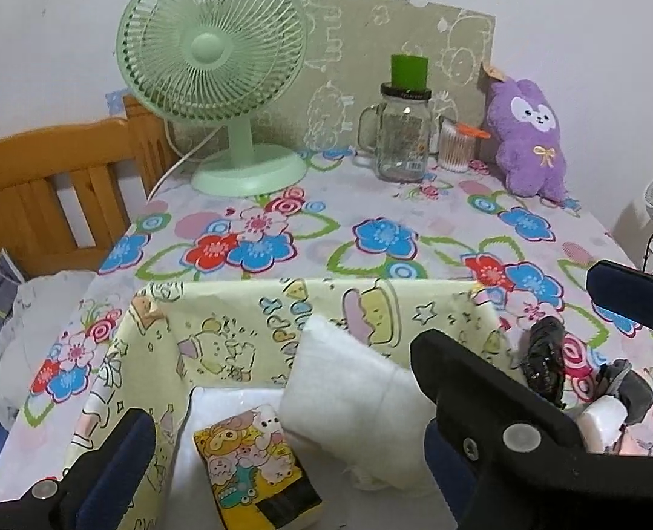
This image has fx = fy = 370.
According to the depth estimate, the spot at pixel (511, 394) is 66 millimeters from the camera.
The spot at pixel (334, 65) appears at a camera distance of 562 millimeters.
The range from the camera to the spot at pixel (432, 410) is 164 millimeters.
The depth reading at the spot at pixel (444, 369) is 86 millimeters.
